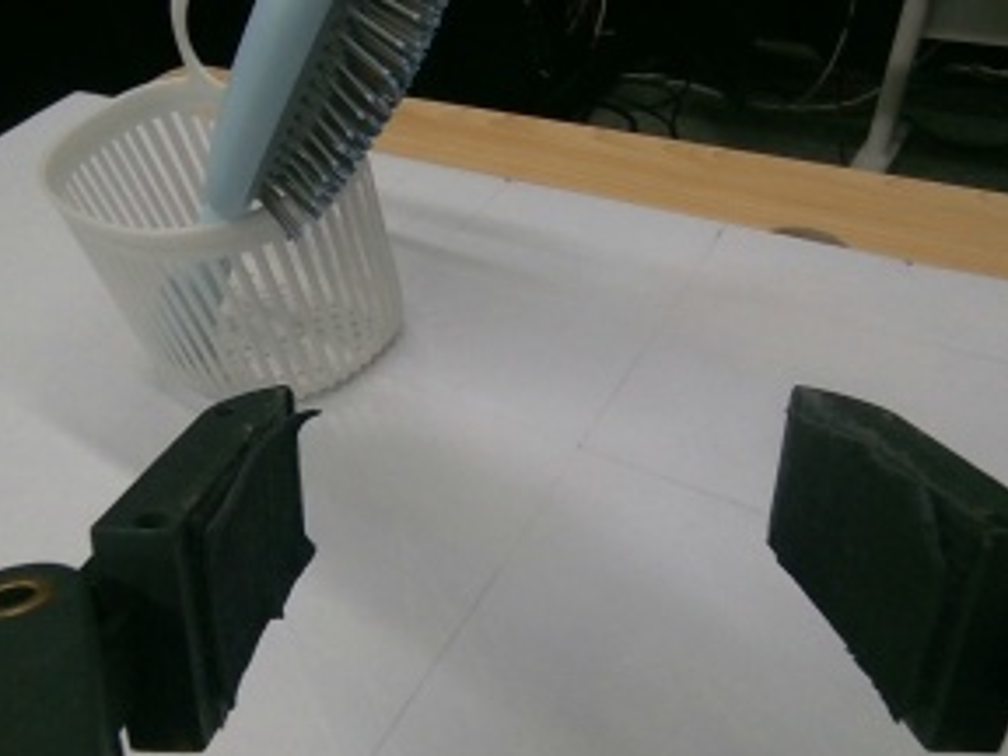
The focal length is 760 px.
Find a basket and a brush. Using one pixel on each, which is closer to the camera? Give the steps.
Basket: pixel (260, 309), depth ≈ 27.5 cm
Brush: pixel (334, 54), depth ≈ 19.1 cm
Comparison: 19.1 < 27.5
Closer to the camera: brush
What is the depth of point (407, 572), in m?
0.254
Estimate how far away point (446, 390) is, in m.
0.308
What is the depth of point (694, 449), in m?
0.271
